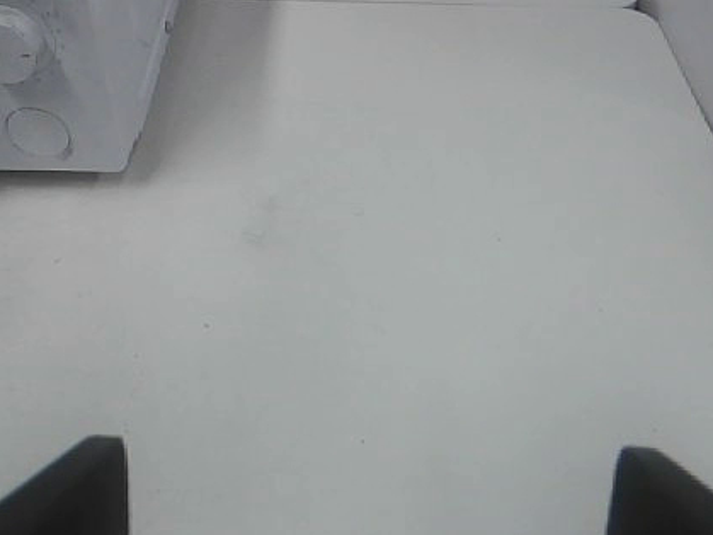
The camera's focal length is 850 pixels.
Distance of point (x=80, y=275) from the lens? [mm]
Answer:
Roughly 487 millimetres from the viewpoint.
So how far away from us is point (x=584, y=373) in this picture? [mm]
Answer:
I'd estimate 444 millimetres.
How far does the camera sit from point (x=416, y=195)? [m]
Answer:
It's roughly 0.54 metres from the lens.
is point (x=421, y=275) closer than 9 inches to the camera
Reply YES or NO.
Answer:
NO.
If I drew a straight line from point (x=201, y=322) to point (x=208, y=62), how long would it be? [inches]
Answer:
I'd say 10 inches.
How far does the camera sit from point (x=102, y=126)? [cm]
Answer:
Its depth is about 50 centimetres.
